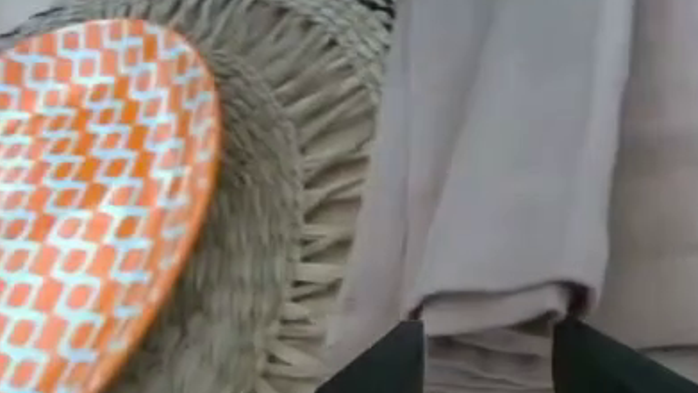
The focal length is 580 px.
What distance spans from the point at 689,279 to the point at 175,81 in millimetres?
195

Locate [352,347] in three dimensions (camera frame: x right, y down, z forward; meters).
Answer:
(0.001, 0.042, 0.158)

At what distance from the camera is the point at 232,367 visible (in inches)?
6.89

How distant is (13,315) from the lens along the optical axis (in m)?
0.21

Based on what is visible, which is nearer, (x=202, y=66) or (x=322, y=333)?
(x=322, y=333)

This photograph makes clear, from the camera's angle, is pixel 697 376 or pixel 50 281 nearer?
pixel 697 376

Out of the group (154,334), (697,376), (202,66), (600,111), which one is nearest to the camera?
(697,376)

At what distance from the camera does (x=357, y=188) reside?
19.4 centimetres

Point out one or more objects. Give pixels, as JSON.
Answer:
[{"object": "beige cloth napkin", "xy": [536, 134]}]

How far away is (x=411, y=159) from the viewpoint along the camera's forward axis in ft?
0.60

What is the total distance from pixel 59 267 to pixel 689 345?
0.669 feet

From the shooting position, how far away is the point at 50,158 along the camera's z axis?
0.846 feet

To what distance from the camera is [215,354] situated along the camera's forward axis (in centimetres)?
18.0

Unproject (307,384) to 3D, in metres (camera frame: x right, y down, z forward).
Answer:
(-0.011, 0.053, 0.162)

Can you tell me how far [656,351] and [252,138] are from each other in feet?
0.53

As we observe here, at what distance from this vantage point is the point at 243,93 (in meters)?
0.24

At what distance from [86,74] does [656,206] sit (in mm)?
243

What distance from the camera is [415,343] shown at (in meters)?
0.09
